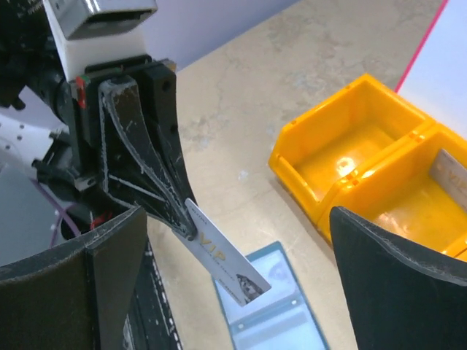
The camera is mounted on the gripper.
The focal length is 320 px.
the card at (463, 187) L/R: right
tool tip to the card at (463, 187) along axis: 13.7 centimetres
